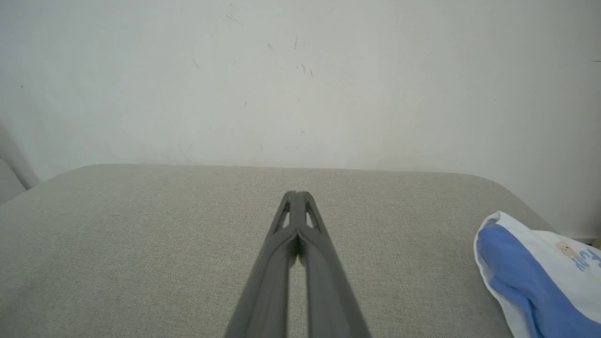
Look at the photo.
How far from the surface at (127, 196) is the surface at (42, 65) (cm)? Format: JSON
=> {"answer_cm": 60.2}
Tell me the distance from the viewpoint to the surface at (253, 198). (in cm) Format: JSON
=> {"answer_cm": 40.2}
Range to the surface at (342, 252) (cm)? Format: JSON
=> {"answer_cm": 29.1}
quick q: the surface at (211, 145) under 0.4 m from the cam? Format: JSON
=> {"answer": false}
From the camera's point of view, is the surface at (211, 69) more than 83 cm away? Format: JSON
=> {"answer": false}
